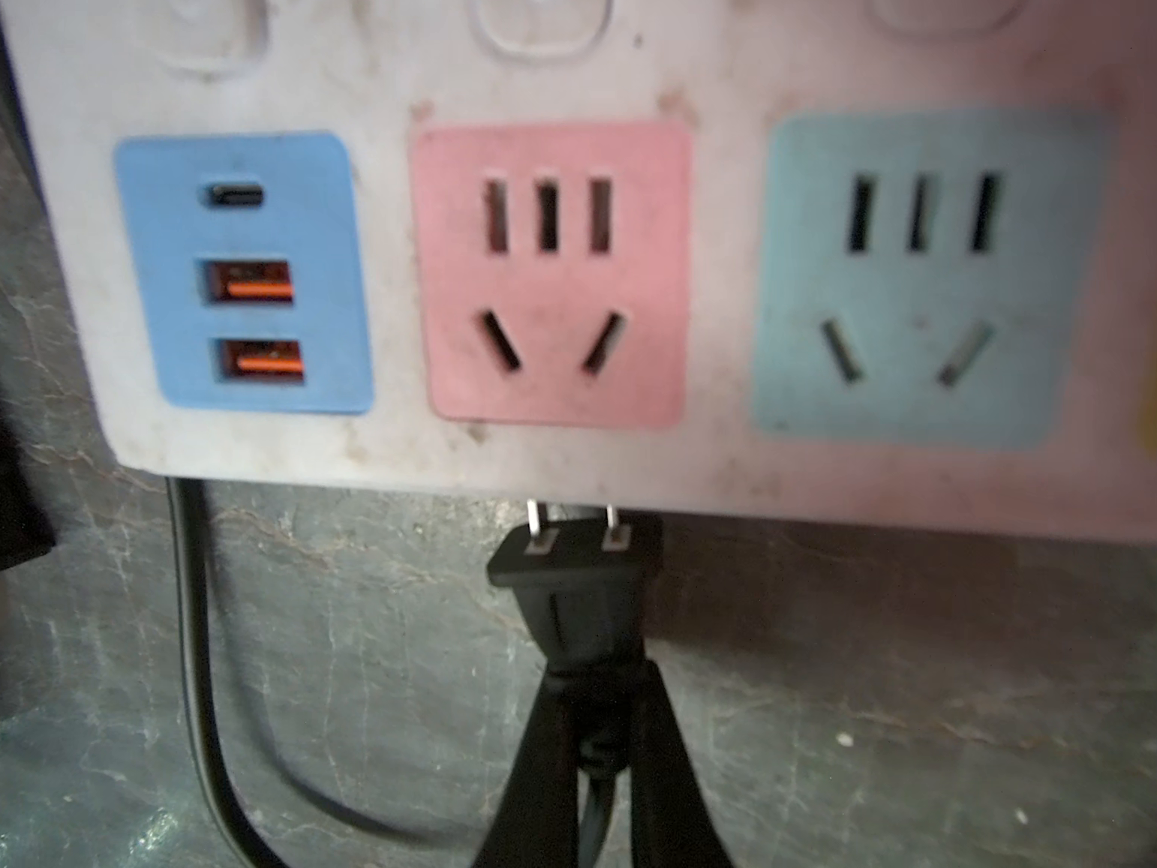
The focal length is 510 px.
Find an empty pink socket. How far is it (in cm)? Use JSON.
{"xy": [556, 272], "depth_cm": 6.4}
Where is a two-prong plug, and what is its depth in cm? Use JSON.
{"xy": [573, 583], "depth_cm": 8.1}
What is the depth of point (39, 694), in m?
0.14
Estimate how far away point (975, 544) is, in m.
0.09
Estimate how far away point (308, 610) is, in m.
0.12
